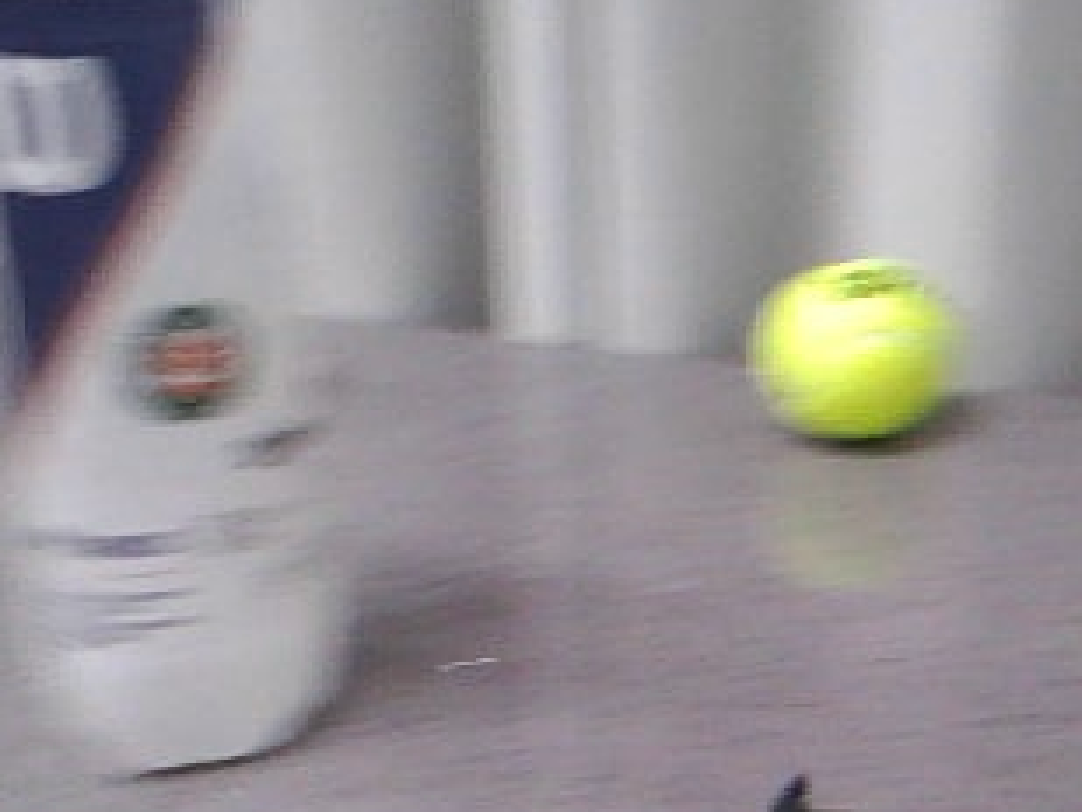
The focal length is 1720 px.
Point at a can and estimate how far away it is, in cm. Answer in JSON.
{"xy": [169, 540], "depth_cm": 41.8}
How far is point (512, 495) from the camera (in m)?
0.621
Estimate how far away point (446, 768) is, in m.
0.458
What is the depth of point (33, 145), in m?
0.371
